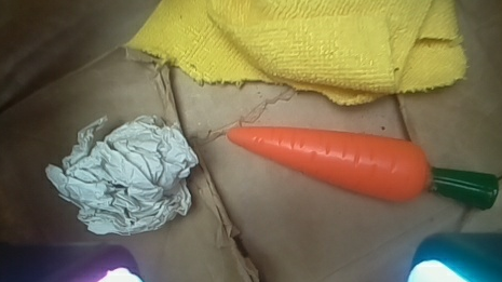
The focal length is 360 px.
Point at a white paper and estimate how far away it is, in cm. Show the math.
Pixel: (126, 172)
Endpoints: (79, 208), (185, 137)
Size in pixels = √((185 - 79)² + (208 - 137)²) = 128 px
True size ≈ 5.7 cm
Distance = focal length × true size / size in pixels = 360 × 5.7 / 128 = 16.0 cm
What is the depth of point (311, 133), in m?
0.18
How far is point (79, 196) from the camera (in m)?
0.15
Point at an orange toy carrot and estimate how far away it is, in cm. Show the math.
Pixel: (342, 161)
Endpoints: (243, 147), (496, 185)
Size in pixels = √((496 - 243)² + (185 - 147)²) = 256 px
True size ≈ 12.4 cm
Distance = focal length × true size / size in pixels = 360 × 12.4 / 256 = 17.4 cm
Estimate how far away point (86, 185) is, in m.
0.15
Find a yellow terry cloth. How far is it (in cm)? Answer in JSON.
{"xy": [315, 35], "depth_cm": 15.3}
